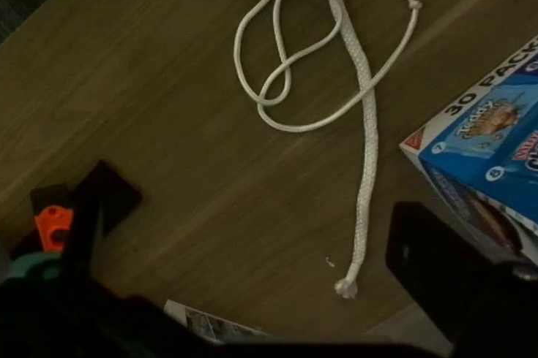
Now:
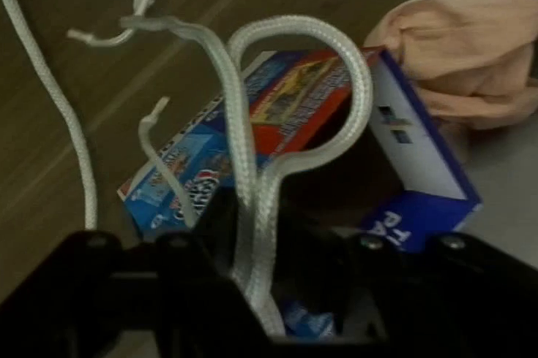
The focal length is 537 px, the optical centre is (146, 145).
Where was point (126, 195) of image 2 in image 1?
[420, 148]
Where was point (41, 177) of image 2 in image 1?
[321, 125]
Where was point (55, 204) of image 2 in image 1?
[332, 154]
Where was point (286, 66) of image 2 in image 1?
out of view
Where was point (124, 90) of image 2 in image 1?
[422, 36]
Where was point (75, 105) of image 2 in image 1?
[366, 51]
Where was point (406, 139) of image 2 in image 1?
out of view
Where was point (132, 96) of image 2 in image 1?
[430, 42]
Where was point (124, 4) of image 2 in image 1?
out of view
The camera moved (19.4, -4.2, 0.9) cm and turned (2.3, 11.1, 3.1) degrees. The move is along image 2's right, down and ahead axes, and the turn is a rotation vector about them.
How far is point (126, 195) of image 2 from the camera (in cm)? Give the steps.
Match in image 1: (420, 148)
Lens distortion: small
Corrected for the turn = (420, 148) rotated by (-2.3, -11.1, -3.1) degrees = (300, 158)
Parallax in x = 300 - 126 = 174 px
Pixels from centre = 300 - 146 = 154 px
Depth = (focal length * move right - pixels from centre * move ahead) / parallax = (537 * 19.4 - 154 * 0.9) / 174 = (10417.8 - 138.6) / 174 = 10279.2 / 174 = 59.1 cm
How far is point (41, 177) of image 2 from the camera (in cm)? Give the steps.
Match in image 1: (321, 125)
Lens distortion: small
Corrected for the turn = (321, 125) rotated by (-2.3, -11.1, -3.1) degrees = (211, 141)
Parallax in x = 211 - 41 = 170 px
Pixels from centre = 211 - 146 = 65 px
Depth = (focal length * move right - pixels from centre * move ahead) / parallax = (537 * 19.4 - 65 * 0.9) / 170 = (10417.8 - 58.5) / 170 = 10359.3 / 170 = 60.9 cm
